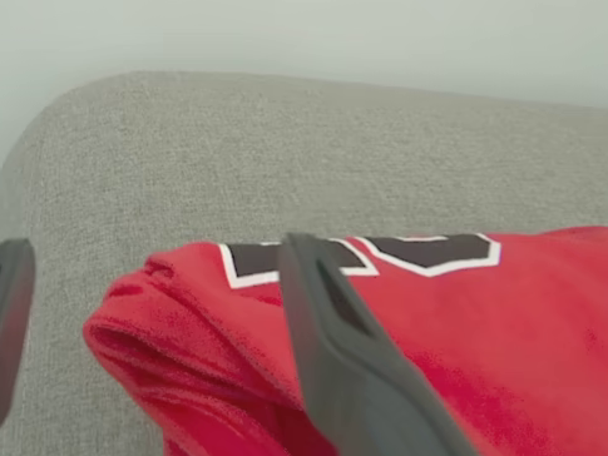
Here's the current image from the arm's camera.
Quick one: pixel (x=362, y=396) nearer the lens than pixel (x=262, y=392)? Yes.
Quick one: pixel (x=365, y=157) nearer the lens than pixel (x=218, y=211)? No.
Quick one: pixel (x=409, y=307) nearer the lens than pixel (x=230, y=239)? Yes.
